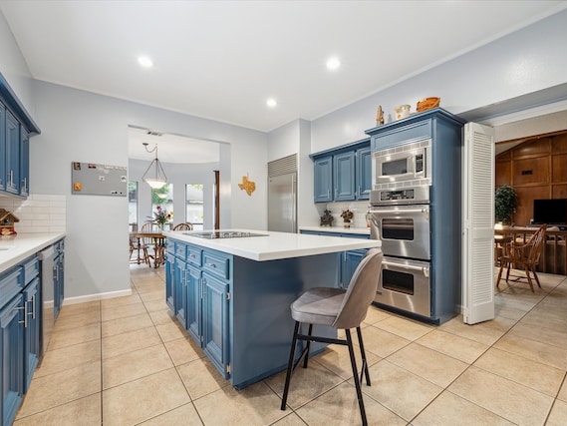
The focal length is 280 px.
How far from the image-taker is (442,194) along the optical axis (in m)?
2.78

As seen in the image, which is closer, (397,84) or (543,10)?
(543,10)

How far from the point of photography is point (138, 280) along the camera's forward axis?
4.64m

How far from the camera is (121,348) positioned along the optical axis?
90.7 inches

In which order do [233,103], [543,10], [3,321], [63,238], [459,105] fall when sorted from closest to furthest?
1. [3,321]
2. [543,10]
3. [459,105]
4. [63,238]
5. [233,103]

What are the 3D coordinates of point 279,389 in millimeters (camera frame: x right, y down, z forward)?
(-22, 1094, 1713)

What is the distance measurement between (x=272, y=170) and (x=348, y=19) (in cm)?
299

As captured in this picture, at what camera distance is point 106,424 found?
1.47 meters

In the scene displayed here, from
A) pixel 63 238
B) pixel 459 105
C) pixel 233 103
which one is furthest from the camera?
pixel 233 103

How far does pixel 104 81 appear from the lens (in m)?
3.39

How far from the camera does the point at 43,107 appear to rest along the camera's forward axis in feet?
11.0

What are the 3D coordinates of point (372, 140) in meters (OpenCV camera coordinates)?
(1.06, -0.87, 3.28)

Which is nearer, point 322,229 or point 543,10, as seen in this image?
point 543,10

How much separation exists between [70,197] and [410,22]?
164 inches

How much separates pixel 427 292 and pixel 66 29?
164 inches

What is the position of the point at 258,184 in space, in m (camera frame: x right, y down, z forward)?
(-0.46, -0.54, 5.17)

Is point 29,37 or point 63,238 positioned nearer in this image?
point 29,37

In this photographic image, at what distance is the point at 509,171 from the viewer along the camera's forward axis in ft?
21.9

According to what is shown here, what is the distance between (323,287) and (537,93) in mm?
2499

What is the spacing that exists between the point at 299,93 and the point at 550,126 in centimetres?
364

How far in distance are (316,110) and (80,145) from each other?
10.8 ft

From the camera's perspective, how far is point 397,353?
2.17 metres

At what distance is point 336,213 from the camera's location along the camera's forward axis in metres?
4.72
